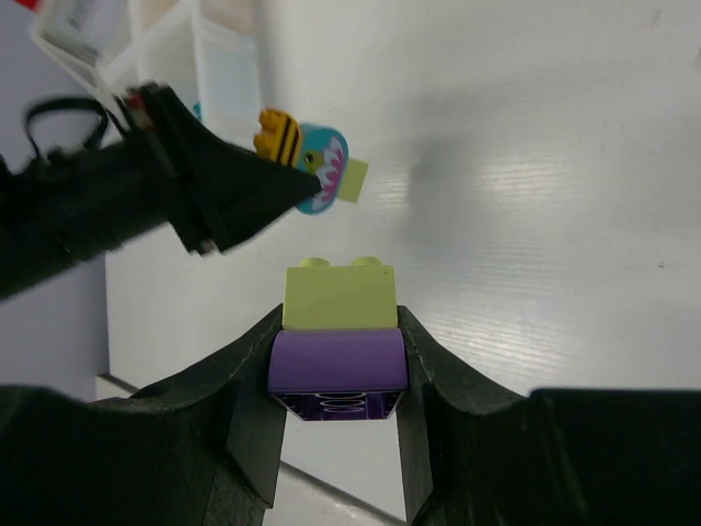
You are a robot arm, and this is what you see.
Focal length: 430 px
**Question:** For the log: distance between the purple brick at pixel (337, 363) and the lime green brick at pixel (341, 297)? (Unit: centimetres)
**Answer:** Around 2.4 centimeters

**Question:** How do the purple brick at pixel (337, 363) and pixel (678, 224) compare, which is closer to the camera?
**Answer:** The purple brick at pixel (337, 363)

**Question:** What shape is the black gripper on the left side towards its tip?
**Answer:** tapered to a point

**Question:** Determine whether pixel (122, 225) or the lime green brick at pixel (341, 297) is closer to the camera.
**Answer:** The lime green brick at pixel (341, 297)

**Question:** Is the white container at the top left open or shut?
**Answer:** open

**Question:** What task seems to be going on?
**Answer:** robot grippers handling toy bricks

